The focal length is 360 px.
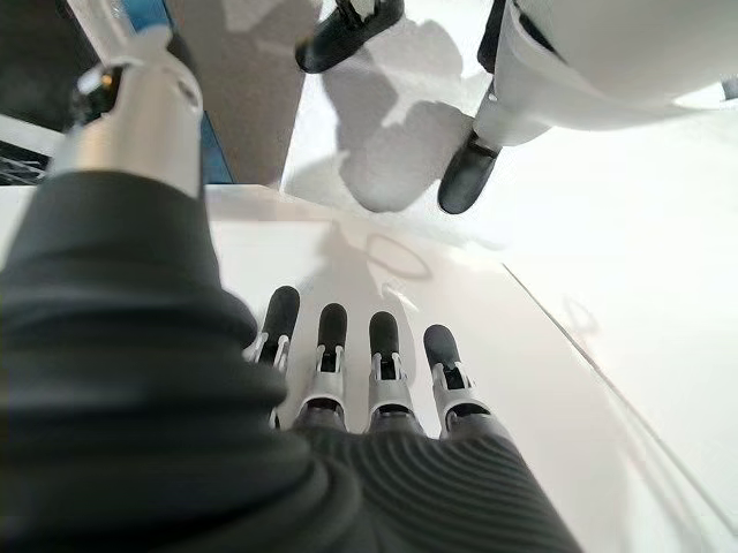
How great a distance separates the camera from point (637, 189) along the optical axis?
602 millimetres

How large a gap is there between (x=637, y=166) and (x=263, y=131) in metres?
0.629

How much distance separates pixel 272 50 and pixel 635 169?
0.630 meters

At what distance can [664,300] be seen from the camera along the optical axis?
1.984 feet

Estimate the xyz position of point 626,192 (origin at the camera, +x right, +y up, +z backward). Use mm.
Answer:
(464, 106, -605)

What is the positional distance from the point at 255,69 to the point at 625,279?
2.377 ft

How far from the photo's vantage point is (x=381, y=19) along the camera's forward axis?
1.784 feet

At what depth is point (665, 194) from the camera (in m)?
0.596

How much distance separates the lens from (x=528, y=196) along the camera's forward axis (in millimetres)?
634

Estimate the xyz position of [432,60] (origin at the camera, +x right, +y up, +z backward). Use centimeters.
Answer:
(14.5, 32.0, -59.3)

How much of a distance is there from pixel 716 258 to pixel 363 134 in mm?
610

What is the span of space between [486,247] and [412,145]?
0.746ft

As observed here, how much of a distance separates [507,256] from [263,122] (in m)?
0.504

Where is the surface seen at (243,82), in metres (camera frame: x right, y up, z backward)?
(-0.176, 0.310, -0.645)

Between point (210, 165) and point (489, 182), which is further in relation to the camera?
point (489, 182)

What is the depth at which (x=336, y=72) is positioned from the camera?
0.624 metres

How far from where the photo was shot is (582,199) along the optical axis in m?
0.619

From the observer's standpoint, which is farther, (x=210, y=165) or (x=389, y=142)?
(x=389, y=142)

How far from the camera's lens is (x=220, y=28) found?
627mm

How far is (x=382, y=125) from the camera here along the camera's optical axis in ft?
2.070
